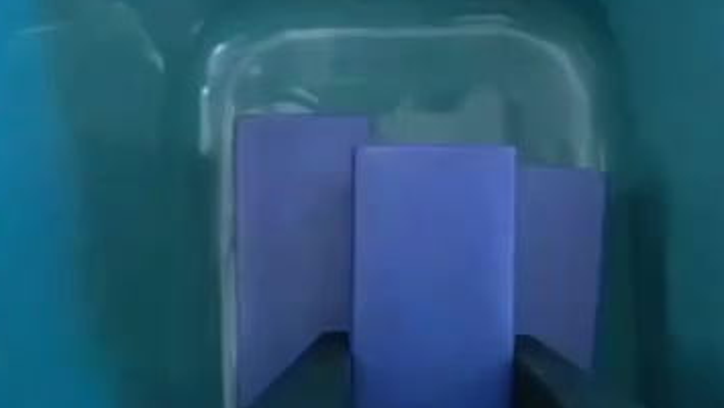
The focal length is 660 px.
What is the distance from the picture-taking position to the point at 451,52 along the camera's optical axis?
0.145 meters

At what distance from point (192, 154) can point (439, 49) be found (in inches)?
2.25

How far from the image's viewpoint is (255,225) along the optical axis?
118 mm

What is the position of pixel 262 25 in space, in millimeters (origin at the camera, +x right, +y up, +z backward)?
(-21, 37, -142)

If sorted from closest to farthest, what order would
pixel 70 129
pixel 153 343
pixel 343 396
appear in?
pixel 343 396 → pixel 70 129 → pixel 153 343

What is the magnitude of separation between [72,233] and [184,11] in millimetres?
49

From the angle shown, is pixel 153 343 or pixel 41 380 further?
pixel 153 343

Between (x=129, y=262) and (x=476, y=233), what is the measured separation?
0.217 feet

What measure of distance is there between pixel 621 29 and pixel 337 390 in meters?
0.095

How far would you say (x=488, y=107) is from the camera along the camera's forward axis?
0.469 ft

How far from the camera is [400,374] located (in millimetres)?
90

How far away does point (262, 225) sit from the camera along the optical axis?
4.66 inches

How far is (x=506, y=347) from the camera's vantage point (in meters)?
0.090

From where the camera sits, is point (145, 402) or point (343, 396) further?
point (145, 402)

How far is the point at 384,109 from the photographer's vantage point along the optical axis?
14.3 cm

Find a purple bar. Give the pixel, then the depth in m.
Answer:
(433, 286), 0.091 m

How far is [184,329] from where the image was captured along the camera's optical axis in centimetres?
13.3

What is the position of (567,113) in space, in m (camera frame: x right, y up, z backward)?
(0.044, 0.019, -0.143)
